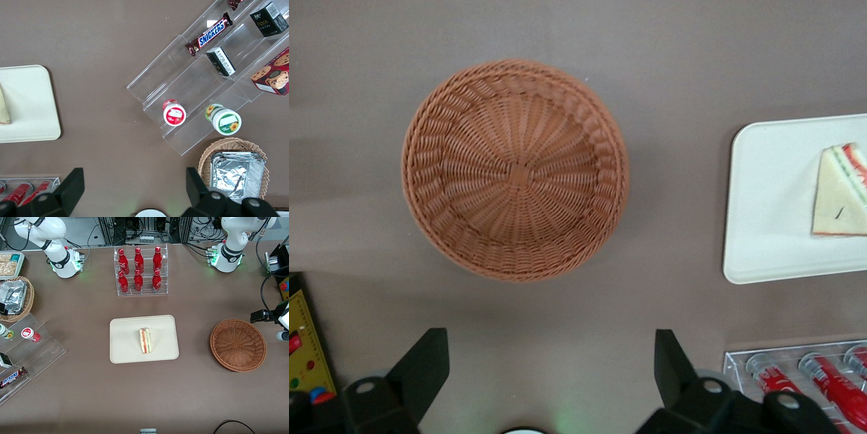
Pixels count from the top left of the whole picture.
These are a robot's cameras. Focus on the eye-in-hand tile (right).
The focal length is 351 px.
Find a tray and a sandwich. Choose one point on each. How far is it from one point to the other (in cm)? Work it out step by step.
Tray: pixel (768, 208), depth ≈ 55.9 cm
Sandwich: pixel (840, 190), depth ≈ 50.9 cm
Offset in the image plane ≈ 8.3 cm
Depth offset = 55.9 - 50.9 = 5.0 cm
Total distance = sqrt(offset in the image plane^2 + depth offset^2) = sqrt(8.3^2 + 5.0^2) = 9.7 cm
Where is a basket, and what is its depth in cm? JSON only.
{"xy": [516, 171], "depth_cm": 49.3}
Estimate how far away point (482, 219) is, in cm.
51.4
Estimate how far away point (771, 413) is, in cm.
9.2
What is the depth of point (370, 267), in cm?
54.1
